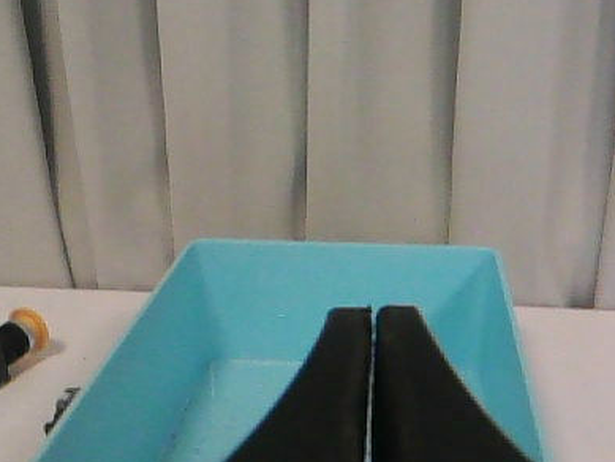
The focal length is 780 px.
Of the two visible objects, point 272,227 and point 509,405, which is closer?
point 509,405

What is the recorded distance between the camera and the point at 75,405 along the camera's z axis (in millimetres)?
411

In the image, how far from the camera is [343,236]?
0.699 meters

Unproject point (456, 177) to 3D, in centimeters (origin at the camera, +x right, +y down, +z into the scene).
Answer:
(12.6, -4.5, 65.3)

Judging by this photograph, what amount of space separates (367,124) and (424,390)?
0.574 m

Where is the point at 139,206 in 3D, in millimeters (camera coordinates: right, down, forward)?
(-151, -23, 724)

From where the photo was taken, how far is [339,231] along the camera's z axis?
2.285 feet

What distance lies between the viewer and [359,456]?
0.252 ft

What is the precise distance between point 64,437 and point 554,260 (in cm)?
44.9

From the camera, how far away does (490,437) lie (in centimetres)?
7.9

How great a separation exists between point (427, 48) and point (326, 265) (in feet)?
0.639

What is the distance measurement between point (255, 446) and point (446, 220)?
620 mm

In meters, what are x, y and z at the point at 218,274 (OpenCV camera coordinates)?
(-0.067, 0.033, 0.607)

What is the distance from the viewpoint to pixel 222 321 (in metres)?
0.622

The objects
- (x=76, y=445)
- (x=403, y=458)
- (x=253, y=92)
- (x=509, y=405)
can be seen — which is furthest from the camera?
(x=253, y=92)

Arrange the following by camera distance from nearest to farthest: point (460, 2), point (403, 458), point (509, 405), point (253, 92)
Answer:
point (403, 458) → point (509, 405) → point (460, 2) → point (253, 92)

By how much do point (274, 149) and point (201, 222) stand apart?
0.323 ft

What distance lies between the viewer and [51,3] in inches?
26.11

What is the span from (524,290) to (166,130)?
346mm

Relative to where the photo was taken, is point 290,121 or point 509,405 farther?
point 290,121

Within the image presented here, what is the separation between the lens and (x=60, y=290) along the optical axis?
77.0 cm

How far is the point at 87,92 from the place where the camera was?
670 millimetres
